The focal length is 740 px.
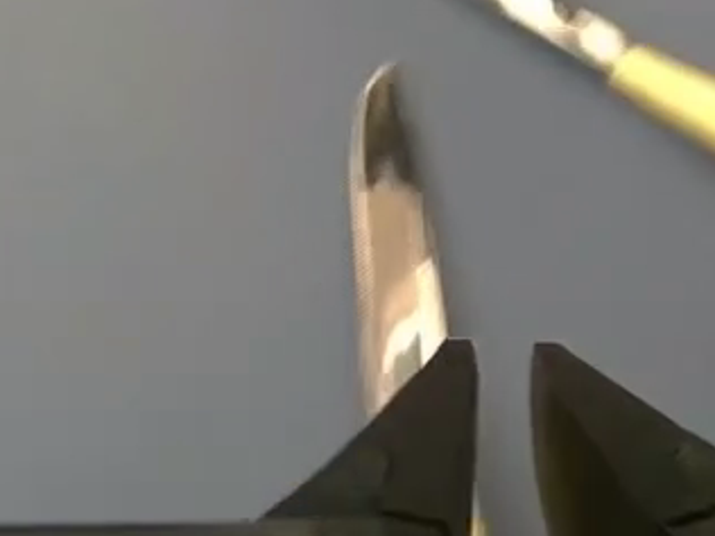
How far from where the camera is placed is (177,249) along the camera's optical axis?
17.4cm

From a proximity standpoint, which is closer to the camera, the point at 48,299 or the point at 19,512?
the point at 19,512

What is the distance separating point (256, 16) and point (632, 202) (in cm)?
11.9

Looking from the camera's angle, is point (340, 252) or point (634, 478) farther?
point (340, 252)

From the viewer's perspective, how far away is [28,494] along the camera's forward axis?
14.8cm

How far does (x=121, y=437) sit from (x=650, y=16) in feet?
0.574

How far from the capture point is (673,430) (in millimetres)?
73

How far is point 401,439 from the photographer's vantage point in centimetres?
7.3

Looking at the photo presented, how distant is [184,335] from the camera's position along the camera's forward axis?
0.162 meters

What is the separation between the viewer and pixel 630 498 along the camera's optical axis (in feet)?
0.199

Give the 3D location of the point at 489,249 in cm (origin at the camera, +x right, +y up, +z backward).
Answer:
(3.0, 0.4, -16.5)

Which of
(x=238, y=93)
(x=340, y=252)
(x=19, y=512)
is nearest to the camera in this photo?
(x=19, y=512)

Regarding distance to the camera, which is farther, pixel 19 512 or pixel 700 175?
pixel 700 175

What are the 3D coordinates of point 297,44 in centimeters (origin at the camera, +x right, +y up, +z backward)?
(-1.6, 6.3, -20.7)

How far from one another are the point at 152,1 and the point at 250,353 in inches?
4.80

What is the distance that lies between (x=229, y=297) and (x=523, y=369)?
0.066m

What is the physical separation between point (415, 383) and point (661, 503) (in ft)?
0.115

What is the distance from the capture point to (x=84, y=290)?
0.170 metres

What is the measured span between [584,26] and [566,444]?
154 mm

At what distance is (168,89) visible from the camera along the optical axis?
7.93 inches

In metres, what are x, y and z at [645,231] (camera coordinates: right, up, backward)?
(0.067, 0.008, -0.164)

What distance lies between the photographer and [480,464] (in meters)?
0.141

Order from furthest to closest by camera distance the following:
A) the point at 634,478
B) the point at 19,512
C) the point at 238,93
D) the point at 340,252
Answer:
the point at 238,93, the point at 340,252, the point at 19,512, the point at 634,478
